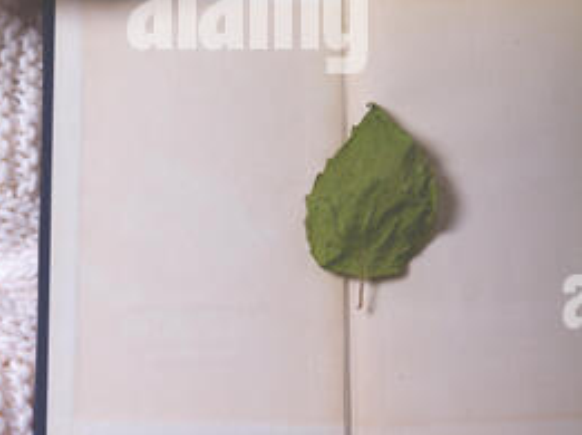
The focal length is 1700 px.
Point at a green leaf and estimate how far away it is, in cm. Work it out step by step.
Pixel: (373, 201)
Endpoints: (351, 275), (393, 121)
Span in the image = √((393 − 351)² + (275 − 121)²) = 160 px
Real span ≈ 6.7 cm
Depth = focal length × real span ÷ span in the image = 1700 × 6.7 ÷ 160 = 71.2 cm
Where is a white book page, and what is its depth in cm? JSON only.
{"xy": [186, 246], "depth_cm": 73.4}
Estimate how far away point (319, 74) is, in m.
0.740
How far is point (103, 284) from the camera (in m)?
0.734
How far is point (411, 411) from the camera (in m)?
0.720
